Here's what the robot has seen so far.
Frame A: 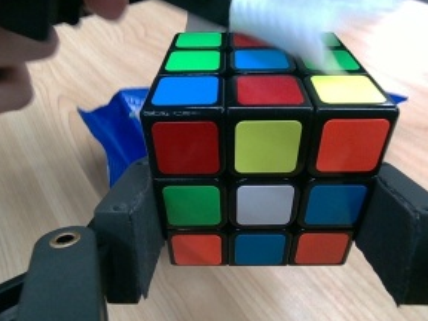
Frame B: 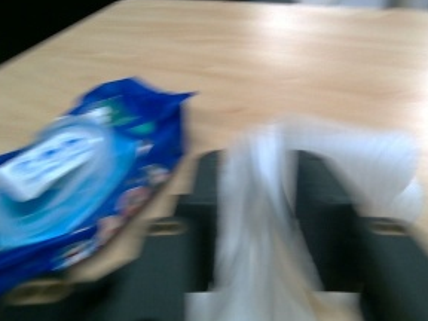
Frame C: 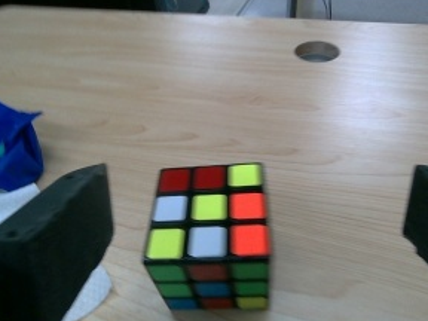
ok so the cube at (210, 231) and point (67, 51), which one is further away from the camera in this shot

point (67, 51)

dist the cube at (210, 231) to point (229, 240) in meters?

0.010 m

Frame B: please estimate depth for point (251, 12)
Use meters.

0.455 m

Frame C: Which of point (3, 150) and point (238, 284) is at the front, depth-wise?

point (238, 284)

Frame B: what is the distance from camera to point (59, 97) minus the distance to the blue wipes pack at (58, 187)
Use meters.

0.150 m

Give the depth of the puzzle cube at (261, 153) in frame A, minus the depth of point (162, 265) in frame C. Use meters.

-0.062 m

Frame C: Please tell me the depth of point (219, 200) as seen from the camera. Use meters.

0.156 m

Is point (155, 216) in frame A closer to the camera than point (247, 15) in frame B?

yep

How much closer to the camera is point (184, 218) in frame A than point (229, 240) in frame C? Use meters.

0.052 m

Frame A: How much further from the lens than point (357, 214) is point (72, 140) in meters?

0.178 m

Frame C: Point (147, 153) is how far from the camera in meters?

0.270 m

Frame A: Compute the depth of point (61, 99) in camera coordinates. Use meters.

0.301 m

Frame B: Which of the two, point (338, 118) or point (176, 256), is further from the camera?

point (338, 118)

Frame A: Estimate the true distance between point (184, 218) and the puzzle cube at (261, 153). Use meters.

0.029 m

